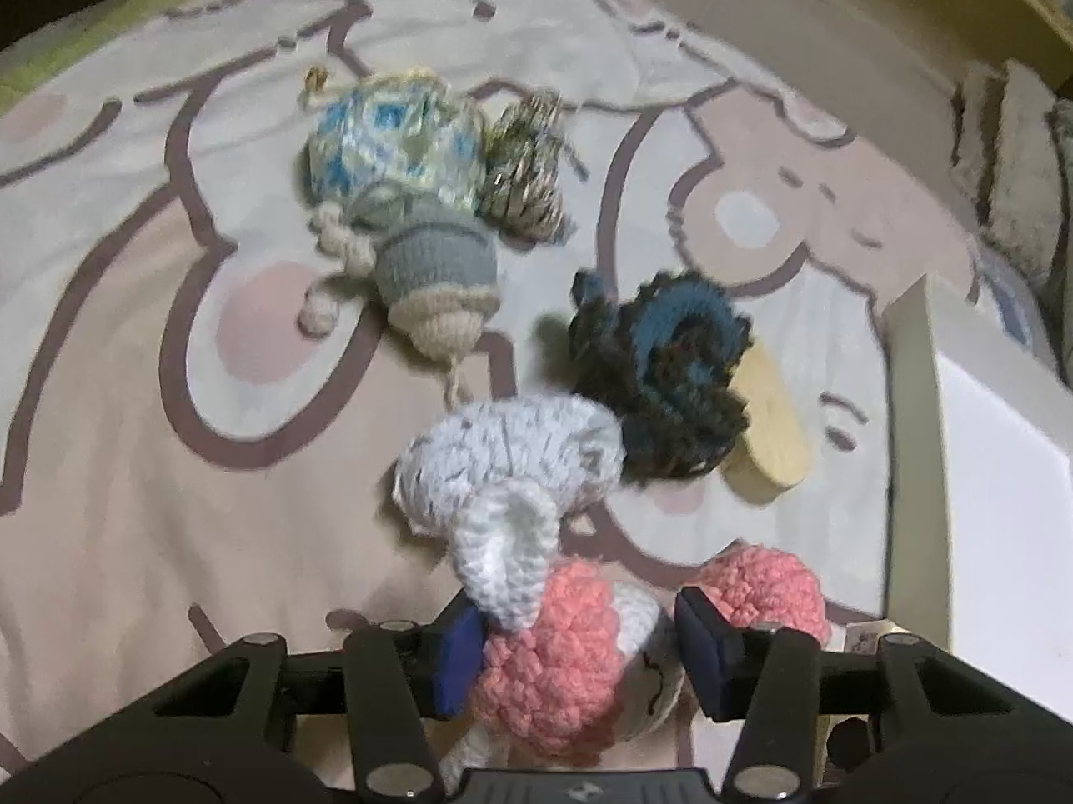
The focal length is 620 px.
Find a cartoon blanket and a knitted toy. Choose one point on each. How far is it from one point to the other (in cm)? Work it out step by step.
Cartoon blanket: pixel (151, 476), depth ≈ 16.9 cm
Knitted toy: pixel (660, 356), depth ≈ 22.9 cm
Difference across the image ≈ 17.7 cm
Depth difference = 22.9 - 16.9 = 6.0 cm
Distance = √(difference across the image² + depth difference²) = √(17.7² + 6.0²) = 18.7 cm
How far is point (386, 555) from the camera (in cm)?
19.6
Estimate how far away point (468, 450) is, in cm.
18.1
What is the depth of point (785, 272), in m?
0.369
